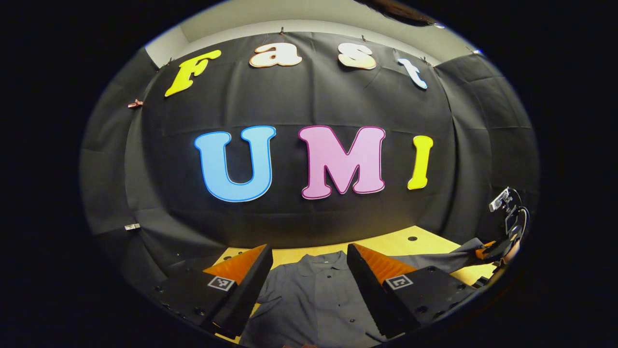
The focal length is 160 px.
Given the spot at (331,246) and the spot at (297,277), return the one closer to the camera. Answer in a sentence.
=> Comparing the spot at (331,246) with the spot at (297,277), the nearer to the camera is the spot at (297,277).
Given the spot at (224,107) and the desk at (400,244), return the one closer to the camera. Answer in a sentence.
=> Comparing the spot at (224,107) with the desk at (400,244), the nearer to the camera is the spot at (224,107).
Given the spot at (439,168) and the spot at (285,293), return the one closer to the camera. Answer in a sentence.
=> Comparing the spot at (439,168) with the spot at (285,293), the nearer to the camera is the spot at (285,293).
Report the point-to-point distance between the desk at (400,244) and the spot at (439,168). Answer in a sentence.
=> Measured point to point, the desk at (400,244) and the spot at (439,168) are 50.9 centimeters apart.
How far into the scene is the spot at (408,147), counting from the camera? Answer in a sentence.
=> The image puts the spot at (408,147) at a depth of 58.4 centimeters.
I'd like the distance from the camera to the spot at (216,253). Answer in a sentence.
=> The range from the camera to the spot at (216,253) is 63.3 centimeters.
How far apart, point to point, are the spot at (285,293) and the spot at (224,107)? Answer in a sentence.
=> Between the spot at (285,293) and the spot at (224,107), the distance is 79.0 centimeters.
